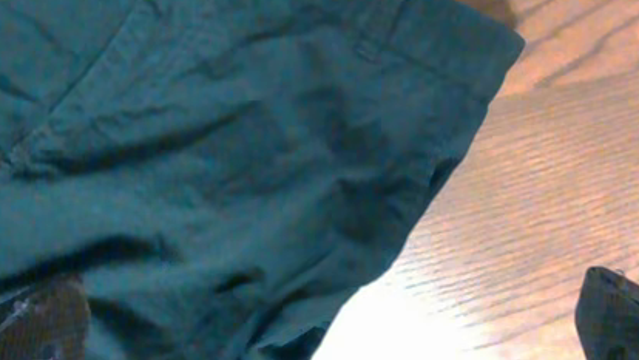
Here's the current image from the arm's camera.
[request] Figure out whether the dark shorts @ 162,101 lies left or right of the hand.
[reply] left
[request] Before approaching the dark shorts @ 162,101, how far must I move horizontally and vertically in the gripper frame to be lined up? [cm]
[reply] left: 10.4 centimeters, down: 4.2 centimeters
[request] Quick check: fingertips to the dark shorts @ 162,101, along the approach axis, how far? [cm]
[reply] 21.8 centimeters
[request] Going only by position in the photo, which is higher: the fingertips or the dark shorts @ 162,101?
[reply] the dark shorts @ 162,101
